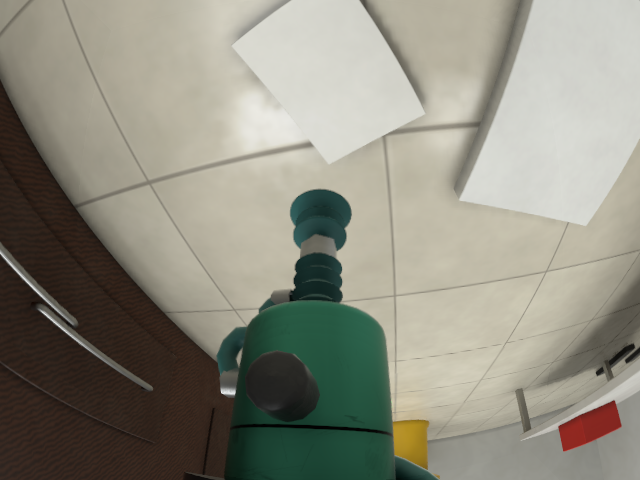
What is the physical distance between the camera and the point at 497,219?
1.780 feet

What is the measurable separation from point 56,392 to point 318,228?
663mm

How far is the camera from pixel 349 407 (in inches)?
2.16

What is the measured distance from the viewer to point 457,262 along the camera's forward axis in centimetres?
63.4

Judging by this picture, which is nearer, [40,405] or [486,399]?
[40,405]

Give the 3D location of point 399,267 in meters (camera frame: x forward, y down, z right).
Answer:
(0.649, 0.059, 0.171)

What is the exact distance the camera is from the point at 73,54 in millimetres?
318

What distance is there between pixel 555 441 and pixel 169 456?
146.89 inches

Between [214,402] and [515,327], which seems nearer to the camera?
[515,327]

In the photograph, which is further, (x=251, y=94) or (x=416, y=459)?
(x=416, y=459)

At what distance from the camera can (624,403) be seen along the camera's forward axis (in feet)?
3.992

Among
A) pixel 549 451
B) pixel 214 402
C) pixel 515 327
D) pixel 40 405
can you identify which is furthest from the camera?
pixel 549 451

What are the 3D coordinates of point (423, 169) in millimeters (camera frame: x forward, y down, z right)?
(476, -115, 169)

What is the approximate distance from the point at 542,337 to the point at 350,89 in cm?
115.1

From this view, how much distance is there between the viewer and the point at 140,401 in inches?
24.68

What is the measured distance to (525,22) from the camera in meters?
0.265

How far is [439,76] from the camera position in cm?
36.5

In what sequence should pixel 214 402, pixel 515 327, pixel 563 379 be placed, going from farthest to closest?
pixel 563 379 > pixel 214 402 > pixel 515 327

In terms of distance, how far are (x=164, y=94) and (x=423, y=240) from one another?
20.89 inches

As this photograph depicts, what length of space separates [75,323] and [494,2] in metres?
0.855

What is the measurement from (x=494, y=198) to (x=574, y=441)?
1408 millimetres

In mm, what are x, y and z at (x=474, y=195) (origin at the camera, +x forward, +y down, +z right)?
(464, -74, 255)

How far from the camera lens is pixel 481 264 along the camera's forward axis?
0.638 metres
